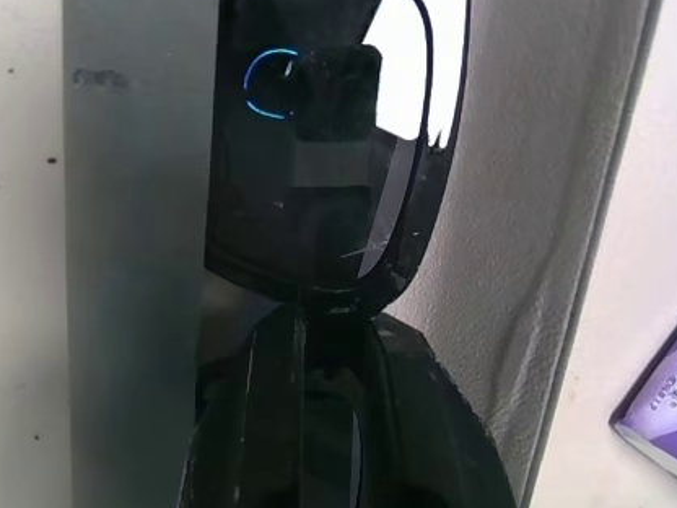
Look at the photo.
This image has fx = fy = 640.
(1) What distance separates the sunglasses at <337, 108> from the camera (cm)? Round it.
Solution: 11 cm.
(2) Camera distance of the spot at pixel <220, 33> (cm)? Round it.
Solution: 10 cm.
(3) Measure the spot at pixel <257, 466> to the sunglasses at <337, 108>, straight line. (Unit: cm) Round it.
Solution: 6 cm.
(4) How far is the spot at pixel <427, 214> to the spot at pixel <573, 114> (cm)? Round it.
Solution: 3 cm.
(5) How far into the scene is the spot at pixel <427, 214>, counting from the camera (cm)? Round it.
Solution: 12 cm.
